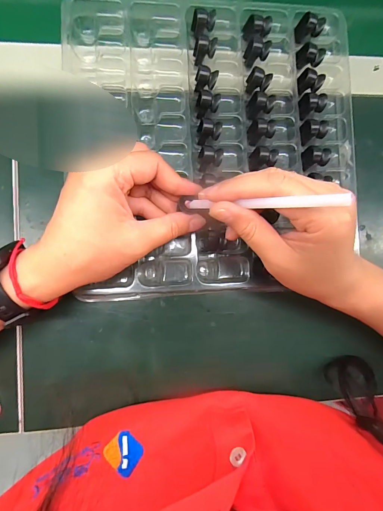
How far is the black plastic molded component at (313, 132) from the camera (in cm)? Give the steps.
Edge pixels: (299, 130), (328, 130)
Actual size: about 2.7 cm
Apparent size = 328 - 299 = 29 px
Focal length: about 300 px
Distance from the camera = focal length * actual size / apparent size = 300 * 2.7 / 29 = 27.9 cm
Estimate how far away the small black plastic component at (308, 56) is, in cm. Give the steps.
Edge pixels: (295, 55), (325, 55)
Actual size: about 2.7 cm
Apparent size = 325 - 295 = 30 px
Distance from the camera = focal length * actual size / apparent size = 300 * 2.7 / 30 = 27.0 cm
